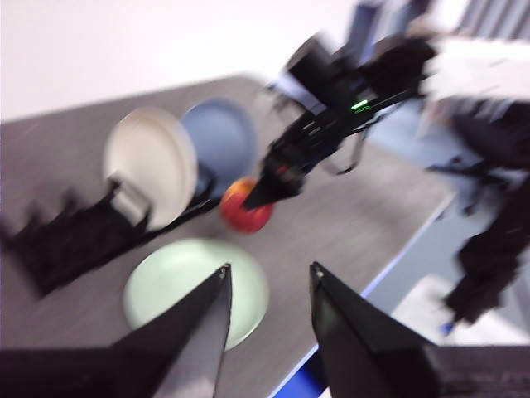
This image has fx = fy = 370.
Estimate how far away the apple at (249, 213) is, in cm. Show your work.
Actual size ≈ 8.5 cm
Edge pixels: (230, 187), (260, 228)
Size in the image = sqrt((260 - 230)^2 + (228 - 187)^2) = 51 px
Distance from the camera = focal length * actual size / size in the image = 370 * 8.5 / 51 = 61.7 cm
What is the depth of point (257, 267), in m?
0.649
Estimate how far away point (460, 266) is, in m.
0.613
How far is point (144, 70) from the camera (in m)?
1.019
